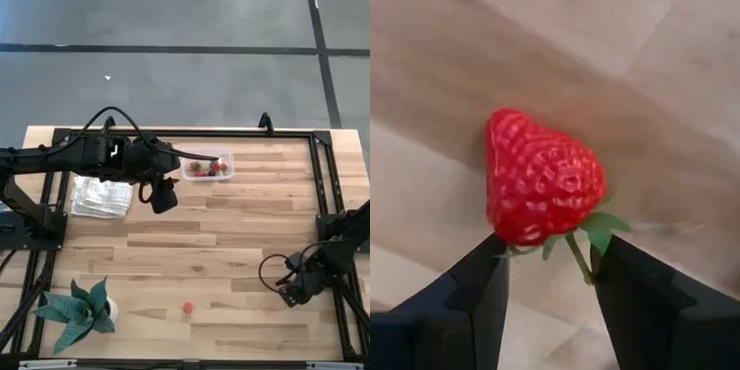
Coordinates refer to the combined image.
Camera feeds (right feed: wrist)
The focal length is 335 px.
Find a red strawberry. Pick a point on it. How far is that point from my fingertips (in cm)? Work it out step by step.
Where the fingertips would meet: pixel (553, 243), depth: about 10.9 cm
Red strawberry: pixel (541, 180), depth: about 8.3 cm
Ahead = object depth - fingertip depth = 8.3 - 10.9 = -2.6 cm
Right of the fingertips: about -0.6 cm
Down from the fingertips: about -2.0 cm
Straight-line distance = sqrt(ahead^2 + right^2 + down^2) = sqrt((-2.6)^2 + (-0.6)^2 + (-2.0)^2) = 3.3 cm
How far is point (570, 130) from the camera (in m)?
0.09
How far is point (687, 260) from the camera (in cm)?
11.4
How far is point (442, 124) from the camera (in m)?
0.10
